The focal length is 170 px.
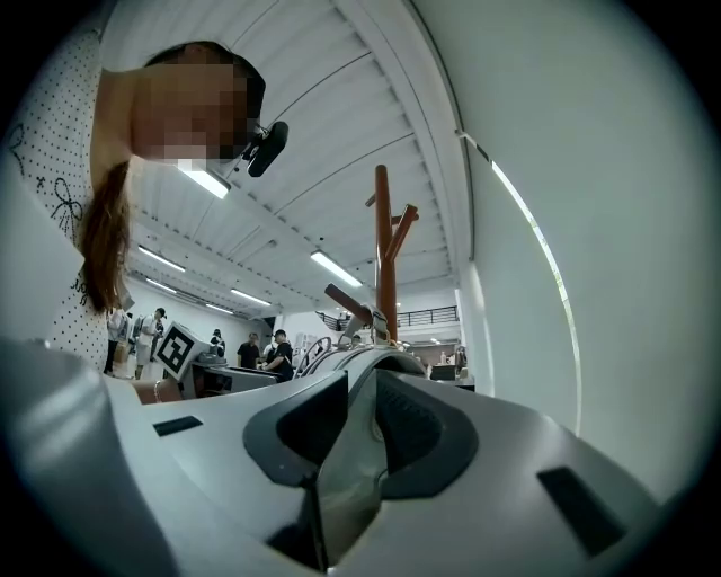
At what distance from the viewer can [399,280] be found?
11.946ft

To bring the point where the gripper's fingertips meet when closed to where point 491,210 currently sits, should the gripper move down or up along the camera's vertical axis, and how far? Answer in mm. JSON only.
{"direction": "up", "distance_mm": 585}

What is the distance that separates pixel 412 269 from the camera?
321.4cm

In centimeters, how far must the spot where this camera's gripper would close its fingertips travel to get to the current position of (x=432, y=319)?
777.5

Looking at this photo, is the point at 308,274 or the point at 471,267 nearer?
the point at 471,267

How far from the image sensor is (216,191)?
1226 millimetres

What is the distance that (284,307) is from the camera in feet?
17.02

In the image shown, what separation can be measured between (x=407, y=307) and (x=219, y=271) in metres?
6.90

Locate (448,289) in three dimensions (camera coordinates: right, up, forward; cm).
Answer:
(178.3, -0.1, 321.8)

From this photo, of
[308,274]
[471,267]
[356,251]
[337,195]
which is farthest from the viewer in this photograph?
[308,274]

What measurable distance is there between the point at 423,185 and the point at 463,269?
1.30 metres

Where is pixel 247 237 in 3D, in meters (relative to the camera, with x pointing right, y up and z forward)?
(-1.871, 0.856, 2.454)

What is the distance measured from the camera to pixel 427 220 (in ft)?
6.77

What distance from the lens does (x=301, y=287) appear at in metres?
4.28

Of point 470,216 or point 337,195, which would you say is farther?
point 337,195

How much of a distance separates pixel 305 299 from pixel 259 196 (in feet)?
11.26

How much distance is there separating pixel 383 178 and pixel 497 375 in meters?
2.00

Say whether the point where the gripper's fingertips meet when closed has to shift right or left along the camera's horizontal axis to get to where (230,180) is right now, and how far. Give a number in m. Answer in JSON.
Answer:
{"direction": "left", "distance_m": 1.509}

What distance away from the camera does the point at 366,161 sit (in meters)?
1.42

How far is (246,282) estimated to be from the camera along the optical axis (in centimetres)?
404.7

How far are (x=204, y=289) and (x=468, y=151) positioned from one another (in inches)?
280.21

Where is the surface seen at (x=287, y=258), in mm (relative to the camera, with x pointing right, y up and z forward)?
(-1365, 570, 3031)

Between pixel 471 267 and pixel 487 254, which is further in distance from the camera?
pixel 471 267

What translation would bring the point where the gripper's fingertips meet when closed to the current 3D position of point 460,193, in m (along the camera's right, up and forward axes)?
(0.921, 0.933, 1.210)

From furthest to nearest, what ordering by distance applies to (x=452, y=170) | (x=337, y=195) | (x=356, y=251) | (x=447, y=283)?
(x=447, y=283)
(x=356, y=251)
(x=337, y=195)
(x=452, y=170)

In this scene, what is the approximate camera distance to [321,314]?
567.0 cm

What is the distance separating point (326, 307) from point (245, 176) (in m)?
3.79
